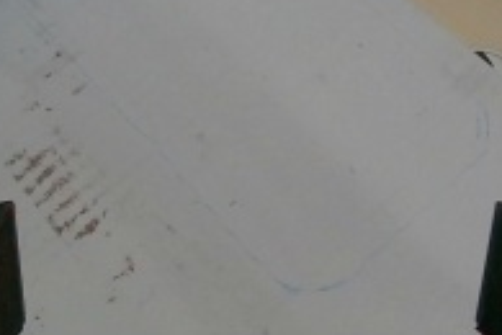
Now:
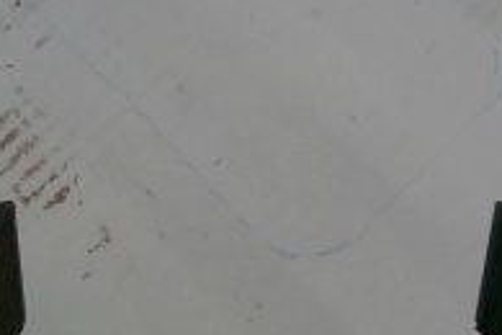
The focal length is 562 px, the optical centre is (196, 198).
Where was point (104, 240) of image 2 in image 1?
[128, 269]
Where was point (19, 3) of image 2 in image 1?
[59, 54]
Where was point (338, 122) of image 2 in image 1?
[340, 173]
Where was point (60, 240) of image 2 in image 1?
[88, 267]
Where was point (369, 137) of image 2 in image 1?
[366, 188]
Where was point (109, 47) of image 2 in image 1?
[138, 97]
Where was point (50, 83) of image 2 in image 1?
[84, 126]
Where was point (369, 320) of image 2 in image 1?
out of view
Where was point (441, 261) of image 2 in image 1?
[428, 300]
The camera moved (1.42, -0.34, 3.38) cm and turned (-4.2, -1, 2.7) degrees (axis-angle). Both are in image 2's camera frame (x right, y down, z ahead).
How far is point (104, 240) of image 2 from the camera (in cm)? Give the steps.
In image 1: (128, 269)
Lens distortion: small
Without the rotation = (128, 269) rotated by (4.2, 1, -2.7) degrees = (141, 230)
Shift in x = 141 - 104 = 37 px
Pixels from centre = 141 - 196 = -55 px
Depth = (focal length * move right - pixels from centre * move ahead) / shift = (562 * 1.42 - (-55) * 3.38) / 37 = (798.04 - (-185.9)) / 37 = 983.94 / 37 = 26.6 cm
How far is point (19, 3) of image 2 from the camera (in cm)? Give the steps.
In image 1: (59, 54)
Lens distortion: small
Without the rotation = (59, 54) rotated by (4.2, 1, -2.7) degrees = (59, 16)
Shift in x = 59 - 19 = 40 px
Pixels from centre = 59 - 196 = -137 px
Depth = (focal length * move right - pixels from centre * move ahead) / shift = (562 * 1.42 - (-137) * 3.38) / 40 = (798.04 - (-463.06)) / 40 = 1261.1 / 40 = 31.5 cm
